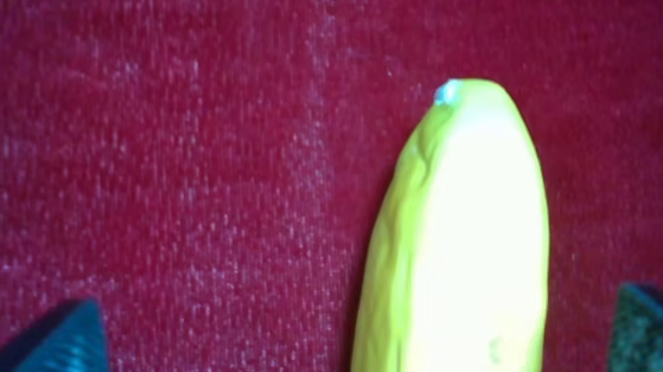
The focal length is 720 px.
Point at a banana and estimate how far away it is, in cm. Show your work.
Position in the image: (452, 312)
Edge pixels: (368, 257), (547, 270)
Size in the image = sqrt((547 - 368)^2 + (270 - 257)^2) = 179 px
True size: about 3.4 cm
Depth = focal length * true size / size in the image = 720 * 3.4 / 179 = 13.7 cm
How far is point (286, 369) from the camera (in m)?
0.158
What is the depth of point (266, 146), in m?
0.161
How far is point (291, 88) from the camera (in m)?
0.163
